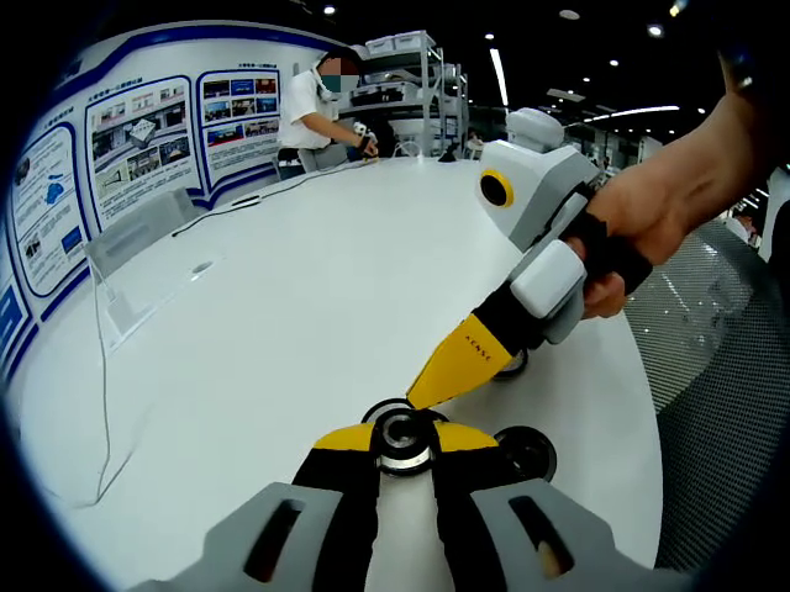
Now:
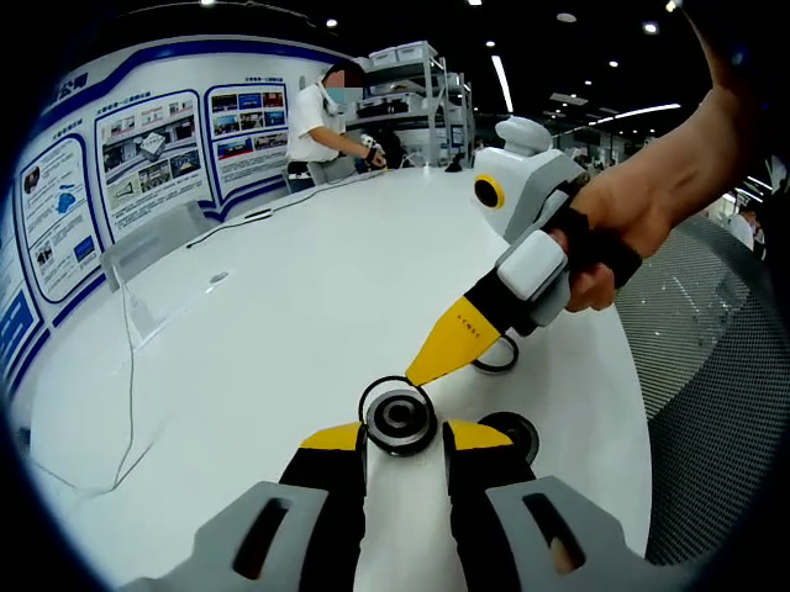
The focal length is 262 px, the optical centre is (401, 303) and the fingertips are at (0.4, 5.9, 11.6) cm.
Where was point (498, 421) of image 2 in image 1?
[516, 438]
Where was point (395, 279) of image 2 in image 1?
[389, 272]
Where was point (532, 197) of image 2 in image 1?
[546, 198]
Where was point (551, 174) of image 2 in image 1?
[567, 173]
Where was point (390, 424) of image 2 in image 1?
[391, 444]
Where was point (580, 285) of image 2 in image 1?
[593, 296]
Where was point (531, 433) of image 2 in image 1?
[548, 449]
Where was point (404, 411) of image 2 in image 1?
[405, 429]
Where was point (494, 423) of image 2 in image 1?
[505, 440]
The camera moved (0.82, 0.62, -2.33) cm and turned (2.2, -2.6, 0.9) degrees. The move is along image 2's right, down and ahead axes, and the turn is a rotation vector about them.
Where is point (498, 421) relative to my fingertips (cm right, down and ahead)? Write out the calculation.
Same point in image 1: (516, 438)
Lens distortion: too large to triangulate
Depth ≈ 13.7 cm
Right of the camera ≈ 5.7 cm
Down from the camera ≈ 7.0 cm
From the fingertips = (right, down, depth) - fingertips = (5.7, 7.0, 13.7) - (0.4, 5.9, 11.6) = (5.3, 1.1, 2.1) cm
Between the fingers? no
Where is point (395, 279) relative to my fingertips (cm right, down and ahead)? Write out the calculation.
Same point in image 1: (389, 272)
Lens distortion: small
Without the rotation = (389, 272) rotated by (-2.2, 2.6, -0.9) degrees = (401, 282)
Shift in x = 401 - 395 = 6 px, too small to triangulate
Depth ≈ 32.4 cm
Right of the camera = (x - centre x) * depth / focal length = (395 - 401) * 32.4 / 262 = -0.7 cm
Down from the camera = (y - centre y) * depth / focal length = (279 - 303) * 32.4 / 262 = -3.0 cm
From the fingertips = (right, down, depth) - fingertips = (-0.7, -3.0, 32.4) - (0.4, 5.9, 11.6) = (-1.1, -8.9, 20.8) cm
Between the fingers? no
